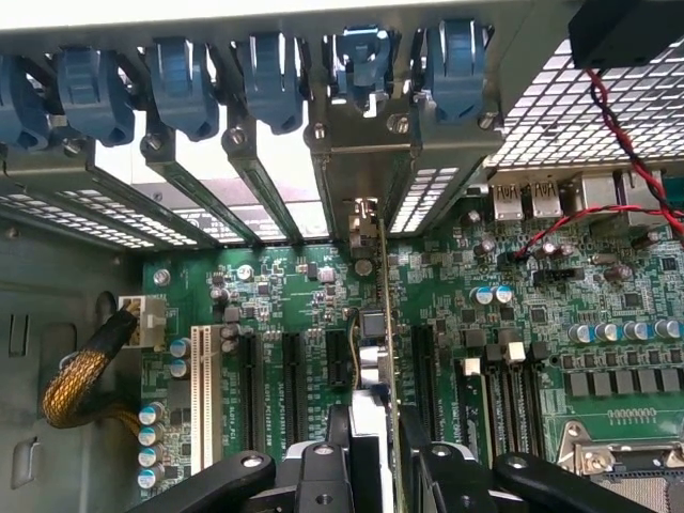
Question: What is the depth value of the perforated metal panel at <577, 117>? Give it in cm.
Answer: 13.2 cm

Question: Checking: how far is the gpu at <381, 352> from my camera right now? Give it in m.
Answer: 0.148 m

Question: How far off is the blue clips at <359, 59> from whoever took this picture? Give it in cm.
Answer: 9.4 cm

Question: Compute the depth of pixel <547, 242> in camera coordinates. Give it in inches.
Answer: 8.1 in

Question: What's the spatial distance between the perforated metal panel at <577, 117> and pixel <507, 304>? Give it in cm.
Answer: 9.7 cm

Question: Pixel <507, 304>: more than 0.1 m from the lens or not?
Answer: Yes

